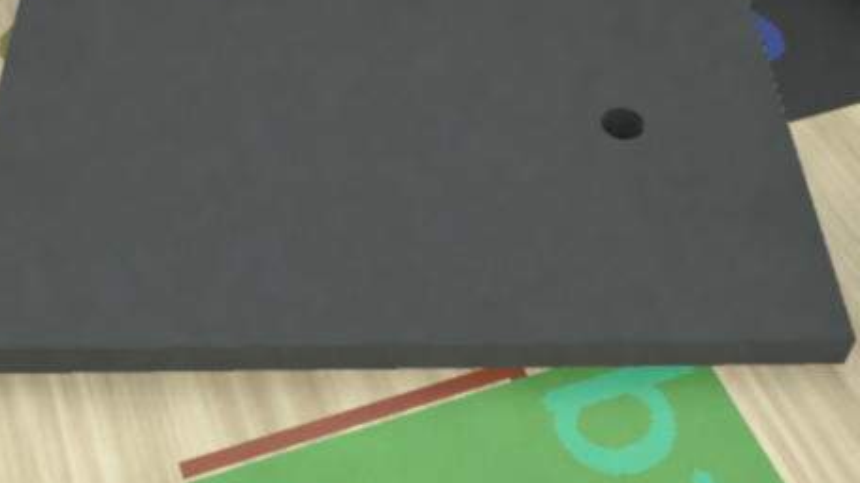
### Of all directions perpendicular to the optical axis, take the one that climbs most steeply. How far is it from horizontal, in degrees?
39

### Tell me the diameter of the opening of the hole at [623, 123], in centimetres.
1.0

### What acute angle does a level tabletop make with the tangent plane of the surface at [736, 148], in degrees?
0

